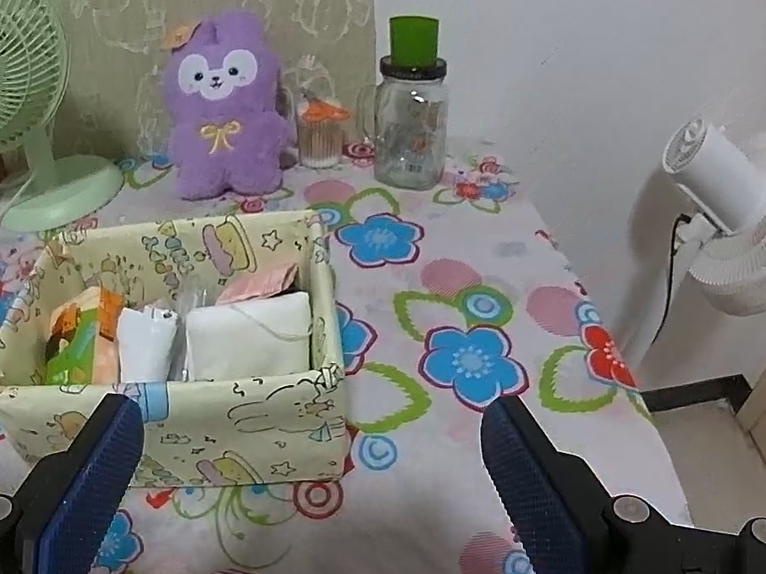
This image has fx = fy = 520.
1. Is the width of the purple plush too great for fingers that open to 9in?
no
2. The yellow cartoon-print fabric basket located at (279, 427) is the destination. Which way should the white floor fan be pushed: left or right?
left
3. Is the white floor fan supposed to come closer to the camera or go farther from the camera to get to the yellow cartoon-print fabric basket located at (279, 427)?
closer
4. in this photo, which way does the white floor fan have to slide to end up at the purple plush: right or left?
left
5. Does the purple plush lie closer to the camera than the yellow cartoon-print fabric basket located at (279, 427), or farther from it?
farther
